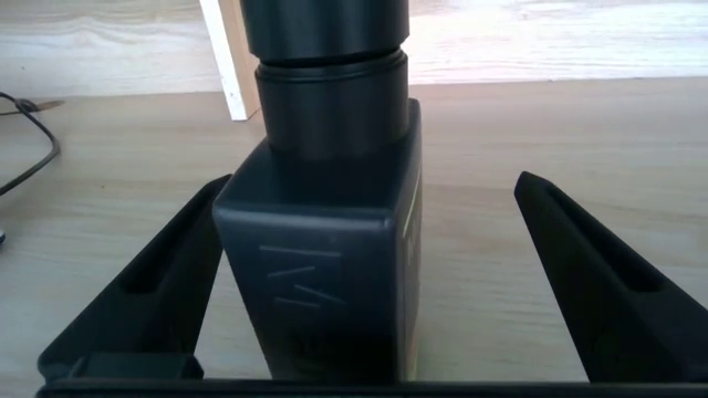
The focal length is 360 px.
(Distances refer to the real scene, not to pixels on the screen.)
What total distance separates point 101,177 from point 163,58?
0.786 feet

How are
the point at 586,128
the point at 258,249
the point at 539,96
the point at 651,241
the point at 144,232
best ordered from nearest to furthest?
the point at 258,249 → the point at 651,241 → the point at 144,232 → the point at 586,128 → the point at 539,96

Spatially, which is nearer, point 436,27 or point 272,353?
point 272,353

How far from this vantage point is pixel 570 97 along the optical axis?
0.353m

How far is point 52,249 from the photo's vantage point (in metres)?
0.227

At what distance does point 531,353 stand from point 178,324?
12.9 centimetres

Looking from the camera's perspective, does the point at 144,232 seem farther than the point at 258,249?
Yes

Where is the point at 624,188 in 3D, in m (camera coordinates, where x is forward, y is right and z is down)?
(0.228, 0.171, -0.009)

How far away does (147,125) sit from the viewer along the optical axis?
40.1cm

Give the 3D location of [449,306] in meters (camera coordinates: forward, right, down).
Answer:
(0.164, 0.043, 0.047)

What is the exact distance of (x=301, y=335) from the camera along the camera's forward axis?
78 millimetres

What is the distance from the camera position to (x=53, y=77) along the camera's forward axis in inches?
20.52

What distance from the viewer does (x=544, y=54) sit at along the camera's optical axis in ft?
1.242

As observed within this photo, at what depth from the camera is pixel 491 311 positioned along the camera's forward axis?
0.161 metres

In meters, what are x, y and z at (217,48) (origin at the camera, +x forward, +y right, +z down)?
(0.348, -0.131, -0.149)

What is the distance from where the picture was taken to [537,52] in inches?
14.89

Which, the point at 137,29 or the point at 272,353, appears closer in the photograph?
the point at 272,353

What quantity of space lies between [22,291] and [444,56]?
40.2 cm

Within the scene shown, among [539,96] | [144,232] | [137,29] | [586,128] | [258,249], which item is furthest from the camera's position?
[137,29]

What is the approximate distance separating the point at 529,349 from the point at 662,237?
0.363 ft

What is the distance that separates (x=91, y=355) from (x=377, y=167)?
5.9 centimetres

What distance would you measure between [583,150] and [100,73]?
23.29 inches

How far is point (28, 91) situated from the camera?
1.778ft
